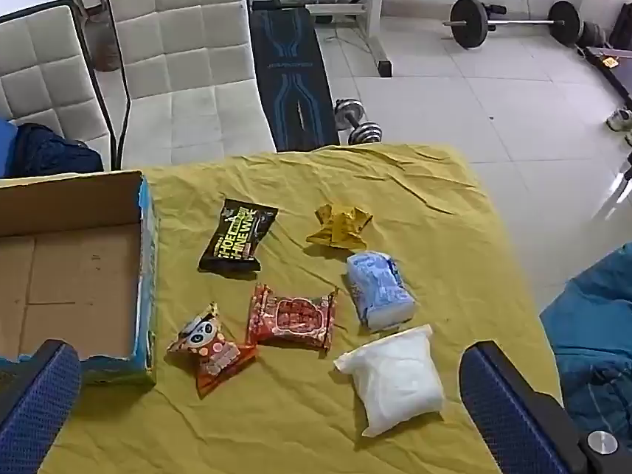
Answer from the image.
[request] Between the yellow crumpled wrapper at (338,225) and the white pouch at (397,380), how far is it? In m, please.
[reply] 0.23 metres
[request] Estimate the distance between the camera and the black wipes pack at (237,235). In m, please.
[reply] 0.64 metres
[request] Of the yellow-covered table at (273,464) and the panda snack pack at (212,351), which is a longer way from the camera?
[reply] The panda snack pack
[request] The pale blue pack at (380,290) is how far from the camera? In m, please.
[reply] 0.57 metres
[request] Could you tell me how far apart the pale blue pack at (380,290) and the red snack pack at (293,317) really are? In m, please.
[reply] 0.12 metres
